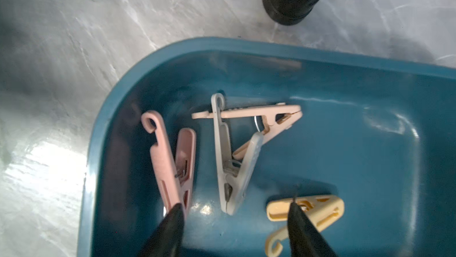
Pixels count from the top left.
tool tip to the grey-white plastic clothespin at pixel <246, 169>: 33 mm
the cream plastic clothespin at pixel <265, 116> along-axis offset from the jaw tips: 60 mm
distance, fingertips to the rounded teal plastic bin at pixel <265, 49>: 75 mm
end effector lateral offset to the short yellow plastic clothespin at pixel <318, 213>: right: 57 mm
